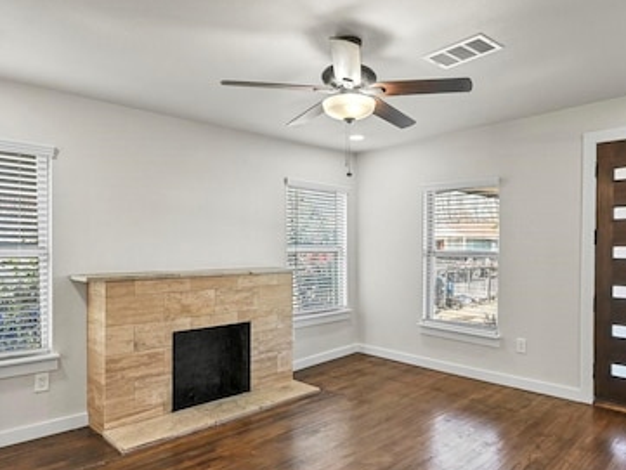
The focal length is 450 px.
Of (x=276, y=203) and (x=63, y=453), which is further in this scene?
(x=276, y=203)

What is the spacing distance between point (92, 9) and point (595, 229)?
3.77 metres

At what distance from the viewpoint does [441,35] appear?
8.16 feet

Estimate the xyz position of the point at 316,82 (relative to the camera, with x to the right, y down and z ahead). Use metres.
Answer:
(0.06, -1.09, 3.29)

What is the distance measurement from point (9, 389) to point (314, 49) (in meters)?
3.11

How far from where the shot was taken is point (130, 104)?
13.0 ft

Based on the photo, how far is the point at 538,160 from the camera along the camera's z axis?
3919 millimetres

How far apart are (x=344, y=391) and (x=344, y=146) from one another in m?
2.79

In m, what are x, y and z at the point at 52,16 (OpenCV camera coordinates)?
(-1.29, -1.11, 2.55)

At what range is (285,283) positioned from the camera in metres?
4.48

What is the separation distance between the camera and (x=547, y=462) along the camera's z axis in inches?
102

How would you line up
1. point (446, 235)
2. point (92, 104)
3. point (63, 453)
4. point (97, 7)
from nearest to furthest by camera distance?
point (97, 7)
point (63, 453)
point (92, 104)
point (446, 235)

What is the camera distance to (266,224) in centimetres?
489

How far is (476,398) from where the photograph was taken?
382 centimetres

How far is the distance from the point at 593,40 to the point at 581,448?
8.49 feet

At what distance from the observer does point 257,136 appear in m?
4.84

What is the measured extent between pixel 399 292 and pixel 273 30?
11.2ft

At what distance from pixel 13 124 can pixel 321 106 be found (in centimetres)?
226

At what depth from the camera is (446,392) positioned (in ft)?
13.1

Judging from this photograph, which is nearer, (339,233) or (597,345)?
(597,345)

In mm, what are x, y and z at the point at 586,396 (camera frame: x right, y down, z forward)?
(2354, 1380, 3500)

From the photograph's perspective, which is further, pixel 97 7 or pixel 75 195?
pixel 75 195

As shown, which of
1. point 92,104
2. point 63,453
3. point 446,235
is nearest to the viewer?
point 63,453
